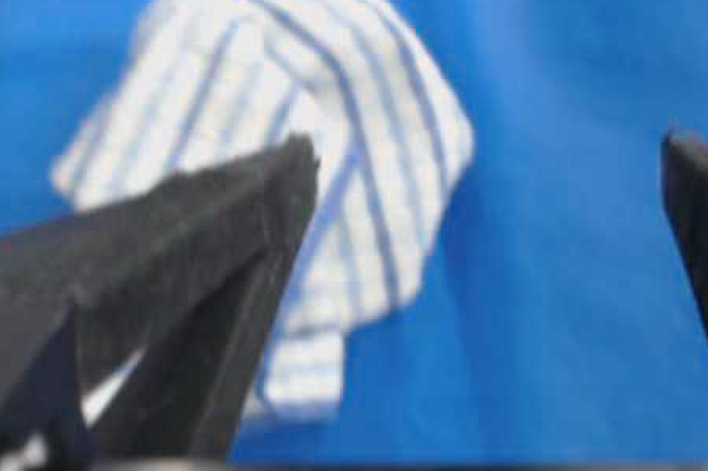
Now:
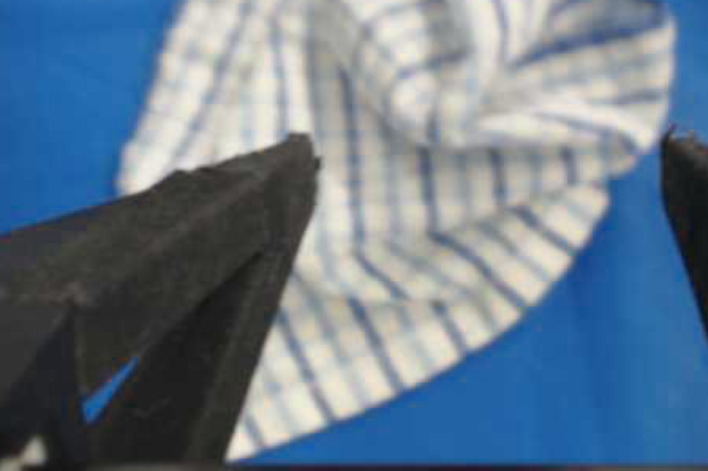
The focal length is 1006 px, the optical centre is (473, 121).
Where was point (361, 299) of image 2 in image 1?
hidden
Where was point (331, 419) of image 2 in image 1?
hidden
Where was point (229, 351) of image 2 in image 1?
on the gripper
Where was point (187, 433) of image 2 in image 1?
on the gripper
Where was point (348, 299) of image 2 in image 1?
hidden
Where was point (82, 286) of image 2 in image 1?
on the gripper
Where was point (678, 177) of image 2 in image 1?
on the gripper
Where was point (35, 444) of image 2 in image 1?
on the gripper
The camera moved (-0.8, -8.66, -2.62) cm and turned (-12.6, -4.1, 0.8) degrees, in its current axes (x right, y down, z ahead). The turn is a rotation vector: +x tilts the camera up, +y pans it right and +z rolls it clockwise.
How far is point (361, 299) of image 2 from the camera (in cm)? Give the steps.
Match in image 1: hidden, so can't triangulate
Depth ≈ 39.0 cm
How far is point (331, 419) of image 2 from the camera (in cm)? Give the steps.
Match in image 1: hidden, so can't triangulate
Depth ≈ 38.3 cm
